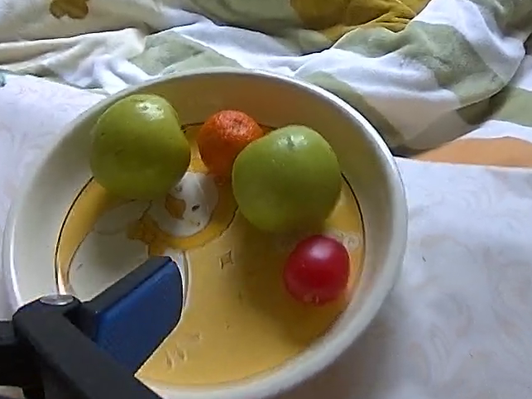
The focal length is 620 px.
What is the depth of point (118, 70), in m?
0.661
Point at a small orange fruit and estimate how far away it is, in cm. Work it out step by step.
Pixel: (227, 130)
Opposite edges: (205, 165), (246, 113)
Apparent size = √((246 - 205)² + (165 - 113)²) = 66 px
True size ≈ 3.4 cm
Distance from the camera = focal length × true size / apparent size = 620 × 3.4 / 66 = 31.9 cm
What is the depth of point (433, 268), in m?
0.291
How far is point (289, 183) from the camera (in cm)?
27.3
